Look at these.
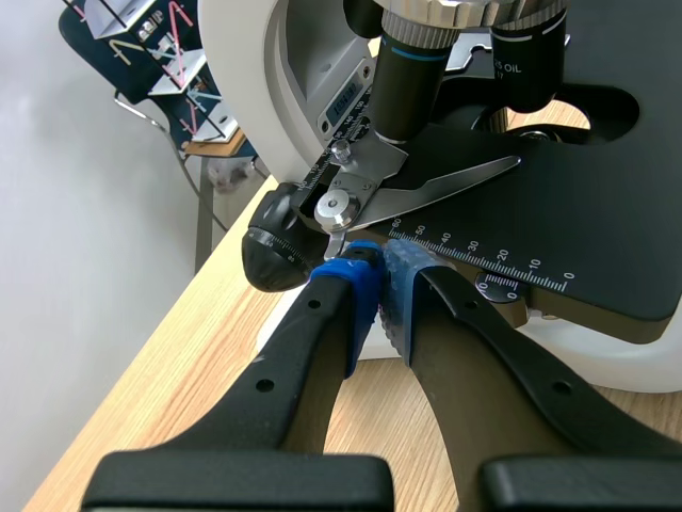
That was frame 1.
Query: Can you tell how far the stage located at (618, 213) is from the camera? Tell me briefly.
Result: Somewhere near 123 mm.
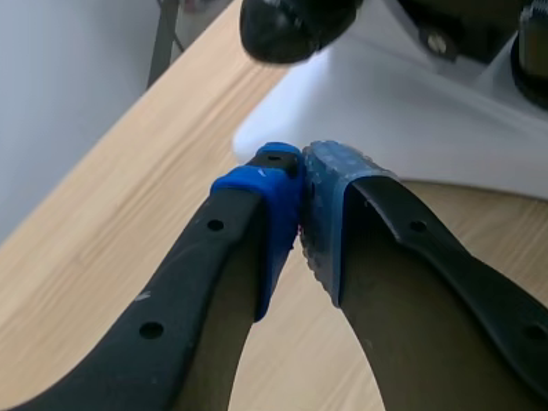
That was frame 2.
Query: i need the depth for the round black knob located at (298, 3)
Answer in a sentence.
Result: It's 259 mm away.
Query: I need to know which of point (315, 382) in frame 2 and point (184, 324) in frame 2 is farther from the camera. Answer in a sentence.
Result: The farther one is point (315, 382) in frame 2.
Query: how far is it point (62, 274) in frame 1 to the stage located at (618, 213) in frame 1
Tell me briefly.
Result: 1298 mm or so.
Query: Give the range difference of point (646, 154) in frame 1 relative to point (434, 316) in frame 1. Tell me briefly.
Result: 30 mm more distance.
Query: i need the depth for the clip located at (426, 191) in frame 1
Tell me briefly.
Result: Estimated at 153 mm.
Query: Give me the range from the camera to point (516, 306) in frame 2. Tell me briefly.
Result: Roughly 75 mm.
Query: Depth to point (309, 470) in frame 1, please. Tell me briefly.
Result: Roughly 46 mm from the viewpoint.
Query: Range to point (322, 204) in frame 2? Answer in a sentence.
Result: It's 120 mm away.
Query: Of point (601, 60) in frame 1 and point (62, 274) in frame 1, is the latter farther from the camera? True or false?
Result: true
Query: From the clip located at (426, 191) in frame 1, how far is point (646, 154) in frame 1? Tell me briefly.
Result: Looks like 69 mm.
